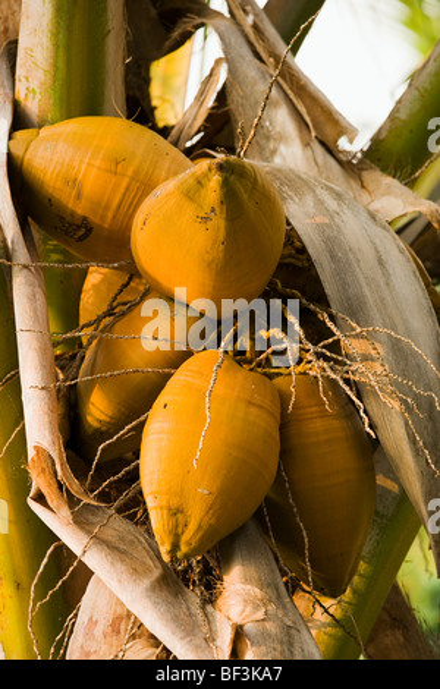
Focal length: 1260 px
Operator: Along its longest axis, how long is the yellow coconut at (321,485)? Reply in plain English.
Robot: The real-world length of the yellow coconut at (321,485) comes to approximately 0.22 metres.
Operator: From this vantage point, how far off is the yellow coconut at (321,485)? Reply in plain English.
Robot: Seen from the camera, the yellow coconut at (321,485) lies at a depth of 1.28 metres.
